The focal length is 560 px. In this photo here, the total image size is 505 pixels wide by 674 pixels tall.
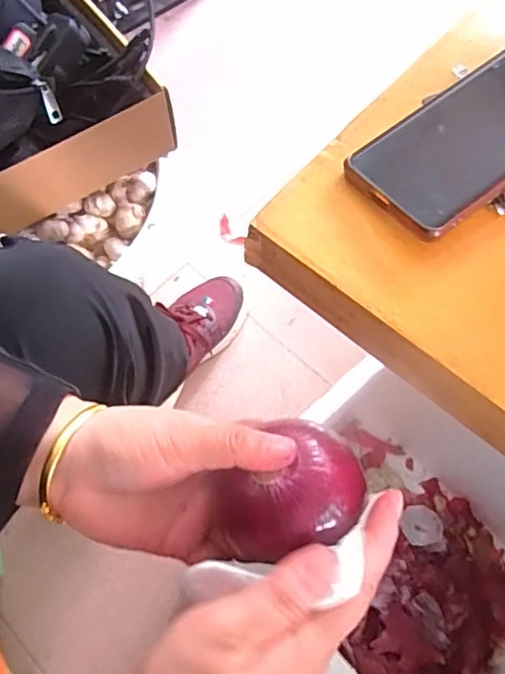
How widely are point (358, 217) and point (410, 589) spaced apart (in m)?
0.490

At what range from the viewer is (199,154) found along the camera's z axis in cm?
99.2

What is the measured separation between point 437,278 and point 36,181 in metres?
0.400

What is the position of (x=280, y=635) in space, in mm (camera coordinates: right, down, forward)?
(11, 123, 236)

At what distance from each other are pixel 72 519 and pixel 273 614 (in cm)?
11.1

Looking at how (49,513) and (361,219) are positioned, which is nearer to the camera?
(49,513)

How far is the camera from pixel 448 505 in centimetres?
68.8

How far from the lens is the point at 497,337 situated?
30.0 centimetres

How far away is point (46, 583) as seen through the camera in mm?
685

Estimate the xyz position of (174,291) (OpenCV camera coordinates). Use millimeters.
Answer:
(-123, -73, 856)

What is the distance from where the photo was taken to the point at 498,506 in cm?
66.7

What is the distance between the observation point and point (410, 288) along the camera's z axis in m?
0.309

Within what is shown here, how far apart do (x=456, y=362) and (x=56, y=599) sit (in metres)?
0.598

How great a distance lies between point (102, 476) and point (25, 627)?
0.531 metres

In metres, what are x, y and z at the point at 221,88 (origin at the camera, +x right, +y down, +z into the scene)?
(-0.065, -0.496, 1.089)

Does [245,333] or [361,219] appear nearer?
[361,219]

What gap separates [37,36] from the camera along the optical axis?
1.781 ft

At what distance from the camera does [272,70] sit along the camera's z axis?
1.134 meters

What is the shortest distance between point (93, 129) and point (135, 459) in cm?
38.0

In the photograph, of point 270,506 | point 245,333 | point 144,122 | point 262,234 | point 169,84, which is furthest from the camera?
point 169,84

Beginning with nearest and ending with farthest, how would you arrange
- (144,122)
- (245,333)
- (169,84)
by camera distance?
(144,122) < (245,333) < (169,84)

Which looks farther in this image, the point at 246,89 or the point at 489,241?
the point at 246,89

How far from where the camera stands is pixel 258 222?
0.323 m
